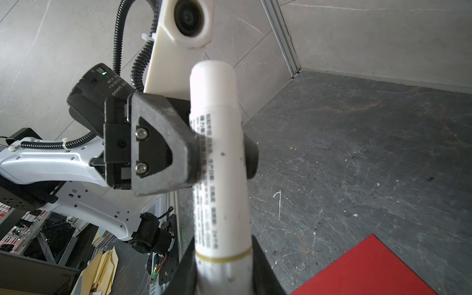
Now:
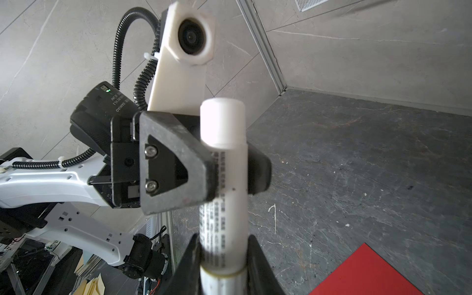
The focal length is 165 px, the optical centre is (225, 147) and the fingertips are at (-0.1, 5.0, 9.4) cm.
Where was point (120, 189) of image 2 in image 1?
[113, 170]
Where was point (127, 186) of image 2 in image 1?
[121, 167]
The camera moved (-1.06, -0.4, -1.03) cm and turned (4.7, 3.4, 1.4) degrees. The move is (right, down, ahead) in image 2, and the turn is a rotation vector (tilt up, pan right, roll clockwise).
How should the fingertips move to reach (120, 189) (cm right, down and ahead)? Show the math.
In image 1: (113, 170)
Lens distortion: small
Without the rotation = (113, 170) rotated by (-4.7, -3.4, -1.4) degrees = (97, 188)
Disparity in x = 97 - 120 = -23 px
Pixels from centre = 97 - 225 = -128 px
Depth = (focal length · move right - pixels from centre · move ahead) / disparity = (165 · (-1.06) - (-128) · (-1.03)) / (-23) = (-174.9 - 131.84) / (-23) = -306.74 / (-23) = 13.3 cm
Right of the camera ≈ -8.4 cm
Down from the camera ≈ 3.1 cm
Offset = (right, down, depth) - fingertips = (-8.4, 3.1, 13.3) - (-0.1, 5.0, 9.4) = (-8.3, -1.9, 3.9) cm
Between the fingers? no
